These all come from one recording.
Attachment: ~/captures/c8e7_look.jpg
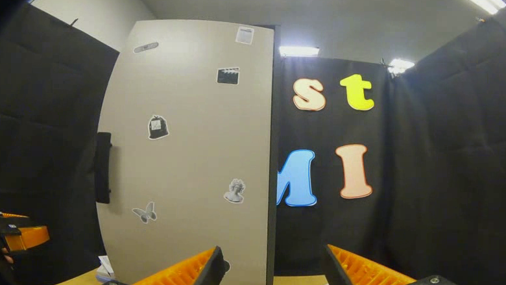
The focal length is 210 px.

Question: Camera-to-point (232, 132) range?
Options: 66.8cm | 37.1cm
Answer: 37.1cm

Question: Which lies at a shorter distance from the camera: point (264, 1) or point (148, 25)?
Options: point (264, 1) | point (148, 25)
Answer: point (148, 25)

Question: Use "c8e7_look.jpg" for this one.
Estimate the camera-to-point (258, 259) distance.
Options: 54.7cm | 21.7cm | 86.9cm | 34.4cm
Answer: 34.4cm

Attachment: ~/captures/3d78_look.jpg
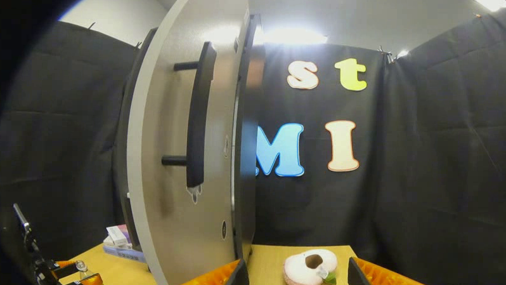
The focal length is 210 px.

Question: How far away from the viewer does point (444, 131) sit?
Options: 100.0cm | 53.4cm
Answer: 53.4cm

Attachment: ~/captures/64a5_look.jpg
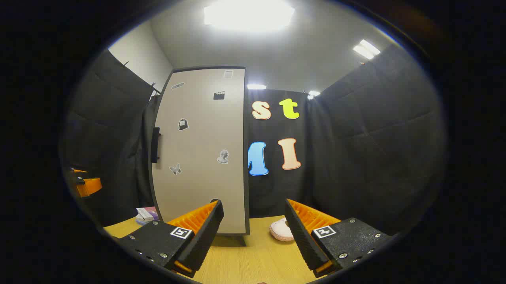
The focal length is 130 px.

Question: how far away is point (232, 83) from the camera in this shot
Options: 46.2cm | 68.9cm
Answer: 46.2cm

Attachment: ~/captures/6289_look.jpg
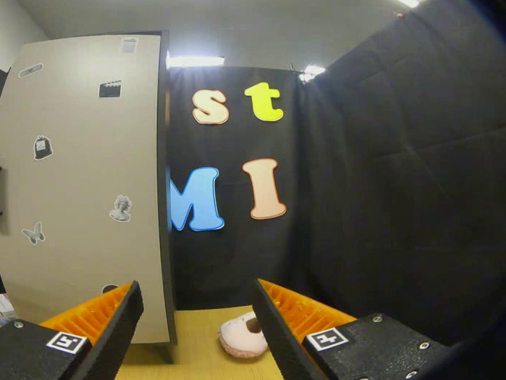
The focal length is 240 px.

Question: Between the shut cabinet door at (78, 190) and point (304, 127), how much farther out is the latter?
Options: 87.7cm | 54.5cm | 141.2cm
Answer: 87.7cm

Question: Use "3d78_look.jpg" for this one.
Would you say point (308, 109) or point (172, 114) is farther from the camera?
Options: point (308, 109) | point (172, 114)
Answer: point (308, 109)

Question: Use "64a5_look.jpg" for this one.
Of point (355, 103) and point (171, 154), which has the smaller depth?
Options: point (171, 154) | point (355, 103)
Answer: point (171, 154)

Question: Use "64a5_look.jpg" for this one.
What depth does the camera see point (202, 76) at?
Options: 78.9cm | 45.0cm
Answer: 45.0cm

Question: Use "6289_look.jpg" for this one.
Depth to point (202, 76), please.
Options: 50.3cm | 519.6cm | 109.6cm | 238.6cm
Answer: 109.6cm

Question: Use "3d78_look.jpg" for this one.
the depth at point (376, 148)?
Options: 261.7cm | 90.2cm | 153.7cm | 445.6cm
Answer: 90.2cm

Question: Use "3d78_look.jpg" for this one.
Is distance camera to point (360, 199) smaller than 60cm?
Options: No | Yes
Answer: No

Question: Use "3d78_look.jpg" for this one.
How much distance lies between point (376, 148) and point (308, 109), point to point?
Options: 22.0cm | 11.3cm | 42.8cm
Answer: 42.8cm

